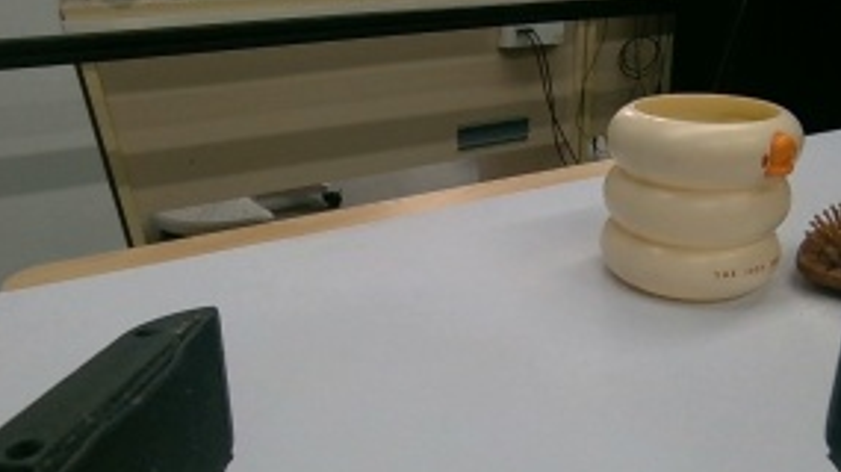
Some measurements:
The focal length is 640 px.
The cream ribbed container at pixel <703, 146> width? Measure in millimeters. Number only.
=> 96
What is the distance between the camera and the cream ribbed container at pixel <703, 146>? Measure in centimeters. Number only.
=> 31.8
